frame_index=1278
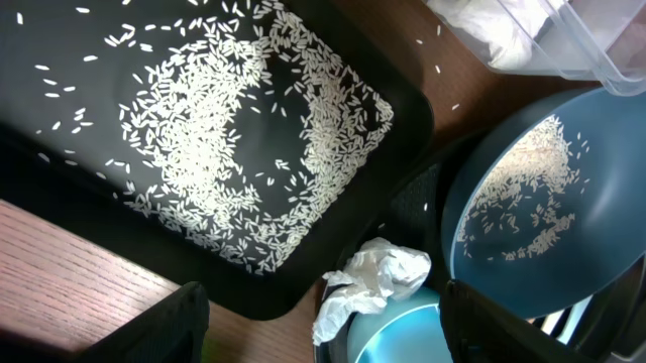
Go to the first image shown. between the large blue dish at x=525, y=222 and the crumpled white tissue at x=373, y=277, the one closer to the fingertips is the crumpled white tissue.
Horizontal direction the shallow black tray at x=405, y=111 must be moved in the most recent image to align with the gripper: left.
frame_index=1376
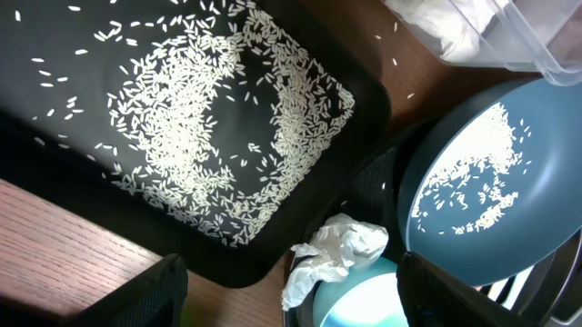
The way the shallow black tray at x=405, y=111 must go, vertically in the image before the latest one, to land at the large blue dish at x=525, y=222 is down.
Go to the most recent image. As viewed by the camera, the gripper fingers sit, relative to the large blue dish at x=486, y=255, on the left.
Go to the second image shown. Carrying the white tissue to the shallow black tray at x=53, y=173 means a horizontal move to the left in the frame.
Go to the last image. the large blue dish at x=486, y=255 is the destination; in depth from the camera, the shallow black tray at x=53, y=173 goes farther
